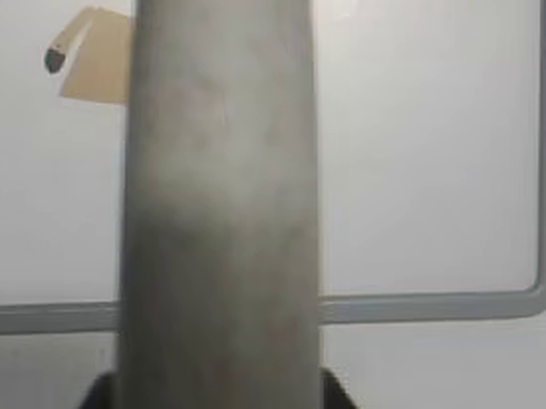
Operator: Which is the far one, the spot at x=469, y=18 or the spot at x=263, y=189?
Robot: the spot at x=469, y=18
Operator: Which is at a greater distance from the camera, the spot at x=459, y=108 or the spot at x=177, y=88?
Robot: the spot at x=459, y=108
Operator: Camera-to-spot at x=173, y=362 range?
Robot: 8.6cm
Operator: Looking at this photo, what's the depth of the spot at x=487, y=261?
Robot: 28.1cm
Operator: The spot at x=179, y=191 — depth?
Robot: 8.7cm
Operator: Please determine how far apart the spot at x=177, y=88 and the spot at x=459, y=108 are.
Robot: 19.9cm
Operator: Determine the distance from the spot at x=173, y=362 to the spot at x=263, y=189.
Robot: 1.7cm
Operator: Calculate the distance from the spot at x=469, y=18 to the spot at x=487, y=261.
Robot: 6.8cm
